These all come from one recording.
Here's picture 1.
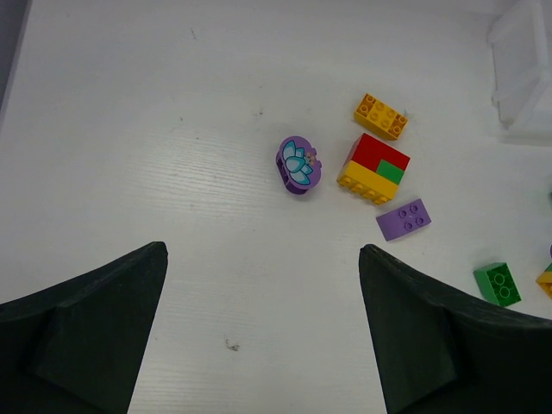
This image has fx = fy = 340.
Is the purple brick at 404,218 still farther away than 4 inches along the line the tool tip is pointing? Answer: Yes
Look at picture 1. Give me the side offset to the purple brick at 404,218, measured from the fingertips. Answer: Probably 6.2 inches to the right.
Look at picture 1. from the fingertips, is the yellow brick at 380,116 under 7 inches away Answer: No
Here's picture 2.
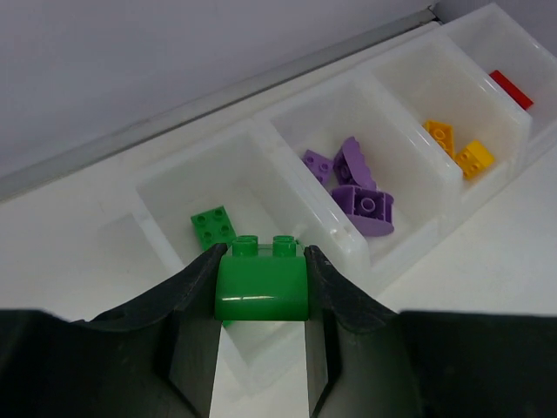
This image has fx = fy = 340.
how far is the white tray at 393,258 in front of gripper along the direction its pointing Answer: 2.9 inches or so.
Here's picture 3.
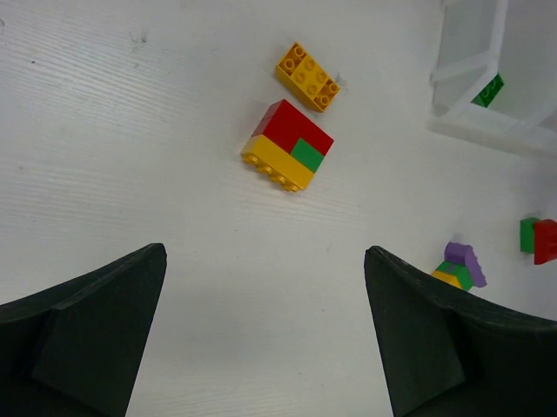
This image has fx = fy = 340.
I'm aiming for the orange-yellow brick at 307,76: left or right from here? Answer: Right for the orange-yellow brick at 307,76.
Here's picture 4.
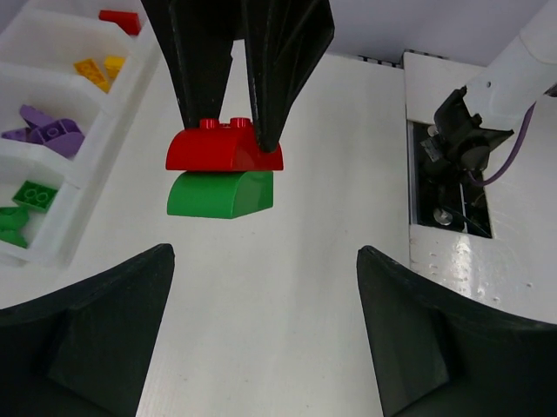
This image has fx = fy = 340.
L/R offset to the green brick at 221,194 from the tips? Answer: Roughly 0.6 inches to the left for the green brick at 221,194.
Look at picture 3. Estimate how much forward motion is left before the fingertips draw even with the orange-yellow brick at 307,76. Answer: Something like 8.6 inches.
